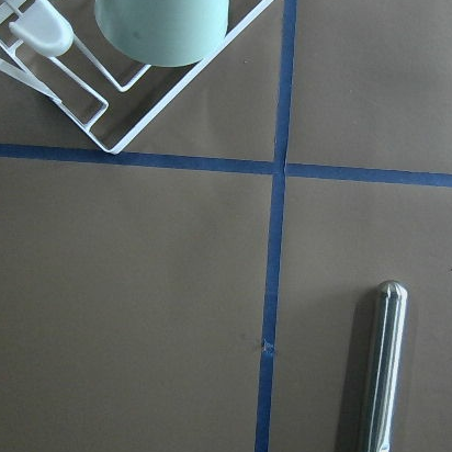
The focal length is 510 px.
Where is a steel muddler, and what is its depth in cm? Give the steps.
Position in the image: (379, 374)
Edges: (368, 373), (398, 376)
Size in pixels = sqrt((398 - 368)^2 + (376 - 373)^2) = 30 px
Actual size: about 2.2 cm
Depth = focal length * actual size / size in pixels = 510 * 2.2 / 30 = 37.4 cm
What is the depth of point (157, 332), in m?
0.374
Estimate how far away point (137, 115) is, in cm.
37.5
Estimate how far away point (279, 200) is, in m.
0.380
